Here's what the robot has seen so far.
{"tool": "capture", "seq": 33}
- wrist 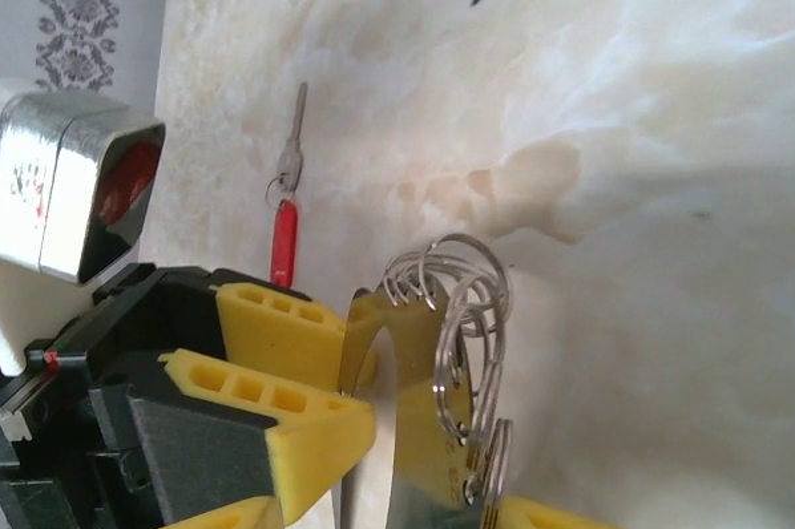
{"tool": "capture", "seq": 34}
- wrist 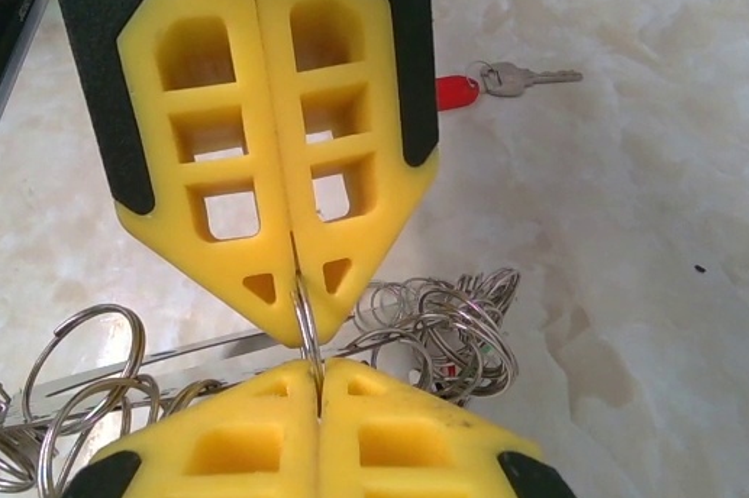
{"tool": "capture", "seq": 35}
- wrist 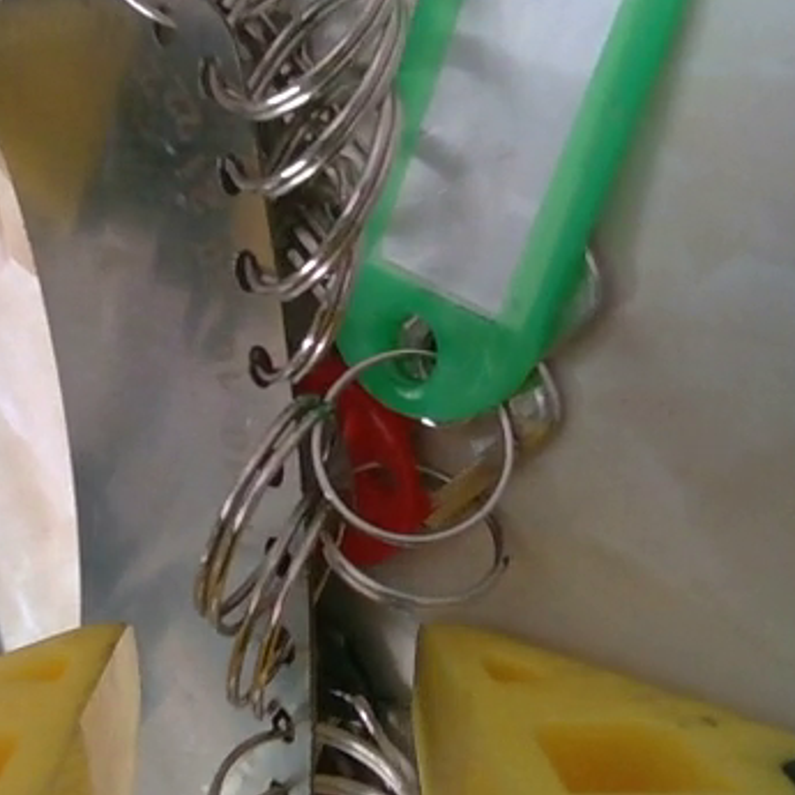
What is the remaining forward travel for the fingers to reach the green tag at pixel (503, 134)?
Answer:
0.2 inches
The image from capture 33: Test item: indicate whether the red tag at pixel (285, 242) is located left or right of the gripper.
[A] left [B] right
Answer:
[A]
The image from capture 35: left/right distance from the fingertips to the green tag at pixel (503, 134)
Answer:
right 0.7 inches
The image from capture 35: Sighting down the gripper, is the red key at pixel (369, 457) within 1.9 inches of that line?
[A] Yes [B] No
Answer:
[A]
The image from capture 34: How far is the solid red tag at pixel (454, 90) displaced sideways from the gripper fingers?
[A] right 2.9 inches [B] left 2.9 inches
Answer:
[A]
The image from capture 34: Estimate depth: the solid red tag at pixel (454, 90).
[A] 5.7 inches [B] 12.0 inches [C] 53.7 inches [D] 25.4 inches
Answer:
[B]
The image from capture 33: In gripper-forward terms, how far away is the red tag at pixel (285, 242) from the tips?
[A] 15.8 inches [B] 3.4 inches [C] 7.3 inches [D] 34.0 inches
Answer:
[C]
